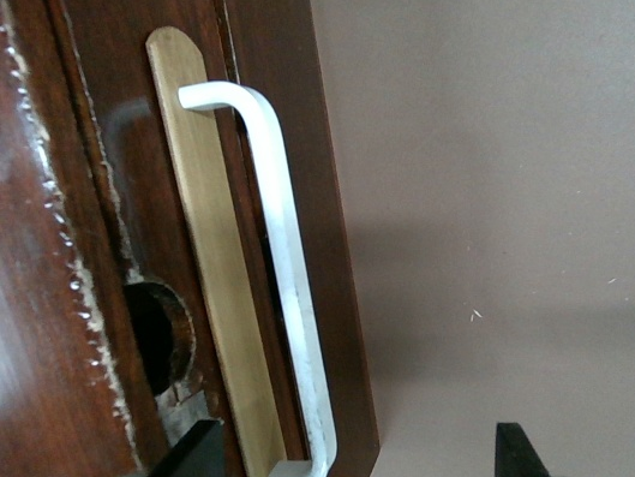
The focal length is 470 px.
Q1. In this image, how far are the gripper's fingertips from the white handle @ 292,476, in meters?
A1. Around 0.053 m to the white handle @ 292,476.

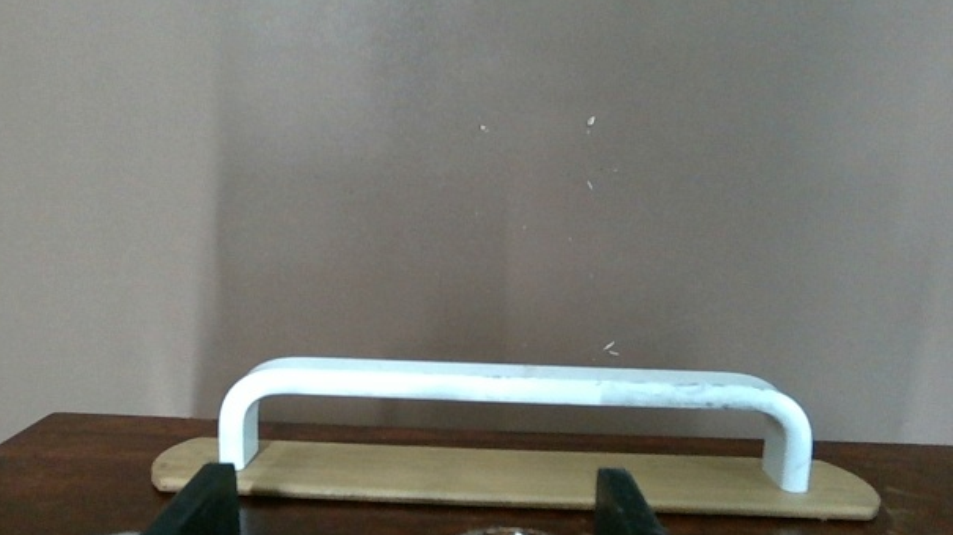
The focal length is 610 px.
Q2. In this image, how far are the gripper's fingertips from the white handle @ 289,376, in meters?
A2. Around 0.057 m to the white handle @ 289,376.

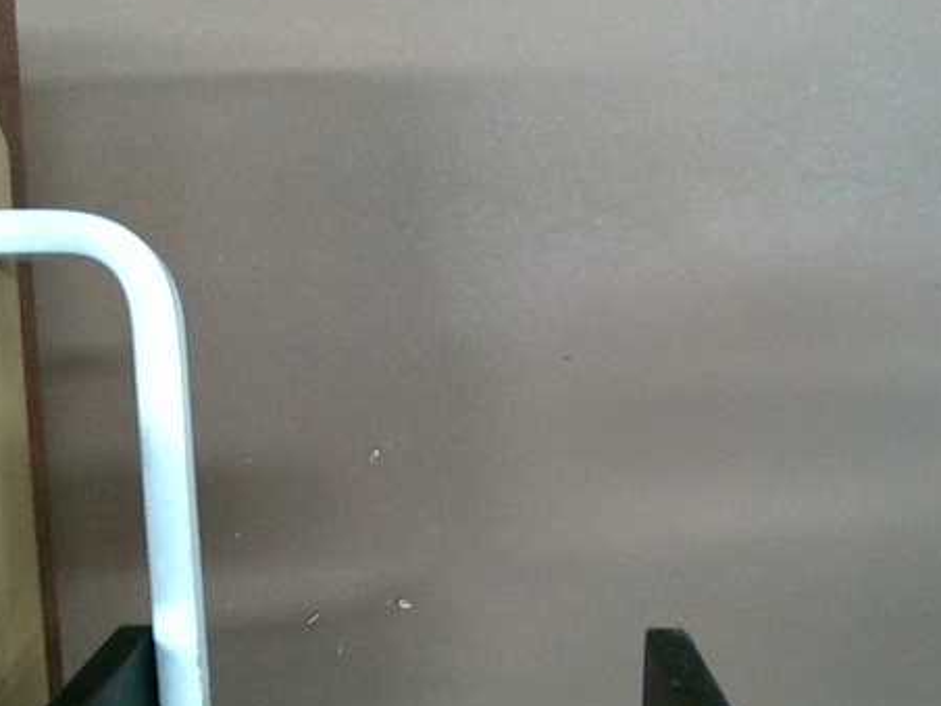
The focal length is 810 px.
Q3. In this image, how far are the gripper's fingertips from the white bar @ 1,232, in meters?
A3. Around 0.114 m to the white bar @ 1,232.

